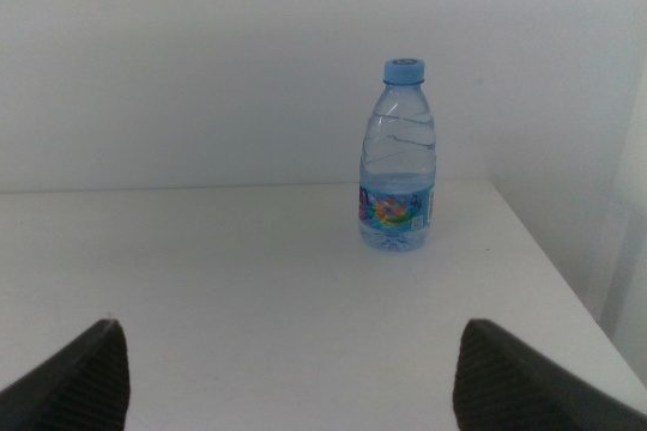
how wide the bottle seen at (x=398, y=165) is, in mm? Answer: Close to 60 millimetres.
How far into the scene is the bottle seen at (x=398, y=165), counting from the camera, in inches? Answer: Depth: 18.0 inches.
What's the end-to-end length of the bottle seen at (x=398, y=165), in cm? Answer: I'd put the bottle seen at (x=398, y=165) at 16.6 centimetres.
